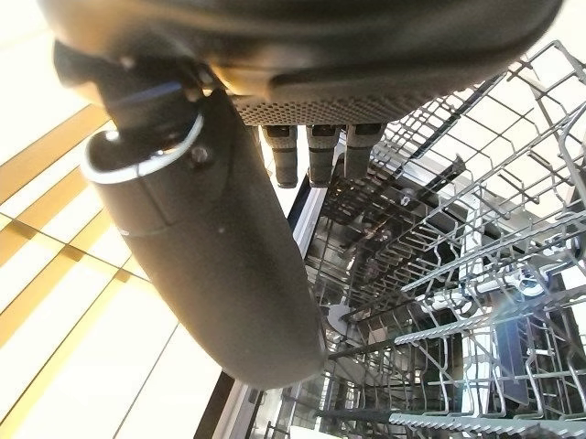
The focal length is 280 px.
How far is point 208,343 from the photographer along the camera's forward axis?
0.08 meters

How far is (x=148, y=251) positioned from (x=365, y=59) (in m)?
0.06

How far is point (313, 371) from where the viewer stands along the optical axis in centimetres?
9.8

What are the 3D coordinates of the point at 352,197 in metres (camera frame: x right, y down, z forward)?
(0.128, -0.065, 0.572)

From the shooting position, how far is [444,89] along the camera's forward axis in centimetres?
5.4

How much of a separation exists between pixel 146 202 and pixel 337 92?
0.04 metres

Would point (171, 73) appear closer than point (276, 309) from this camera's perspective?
Yes

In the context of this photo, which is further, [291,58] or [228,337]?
[228,337]

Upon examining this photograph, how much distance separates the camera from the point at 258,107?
0.07 m

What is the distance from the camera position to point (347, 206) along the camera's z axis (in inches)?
23.04

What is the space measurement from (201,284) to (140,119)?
3.6cm

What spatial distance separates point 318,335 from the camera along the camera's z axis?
9.1cm

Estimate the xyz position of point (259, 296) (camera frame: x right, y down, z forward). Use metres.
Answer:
(-0.008, 0.017, 0.069)

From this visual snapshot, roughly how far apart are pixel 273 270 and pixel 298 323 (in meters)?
0.02

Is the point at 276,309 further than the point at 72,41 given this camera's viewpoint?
Yes

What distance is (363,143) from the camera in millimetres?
136

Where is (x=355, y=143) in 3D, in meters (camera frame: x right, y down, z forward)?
(0.033, -0.043, 0.138)

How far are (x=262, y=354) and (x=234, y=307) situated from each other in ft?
0.07

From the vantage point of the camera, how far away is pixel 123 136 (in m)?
0.05

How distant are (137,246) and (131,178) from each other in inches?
0.64

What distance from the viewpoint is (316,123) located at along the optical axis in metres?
0.08
